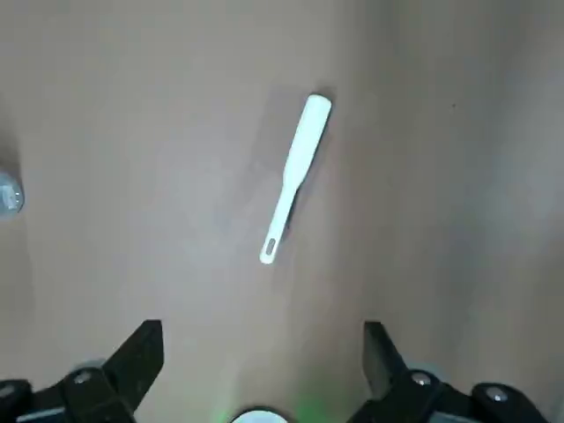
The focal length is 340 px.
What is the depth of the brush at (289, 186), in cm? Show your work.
Real size ≈ 27.7 cm
Edge pixels: (262, 263), (322, 95)
Apparent size = sqrt((322 - 262)^2 + (263 - 95)^2) = 178 px
Depth = focal length * real size / apparent size = 340 * 27.7 / 178 = 52.9 cm
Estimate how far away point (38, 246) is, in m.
0.636
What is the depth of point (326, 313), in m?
0.658
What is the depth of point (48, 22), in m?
0.550
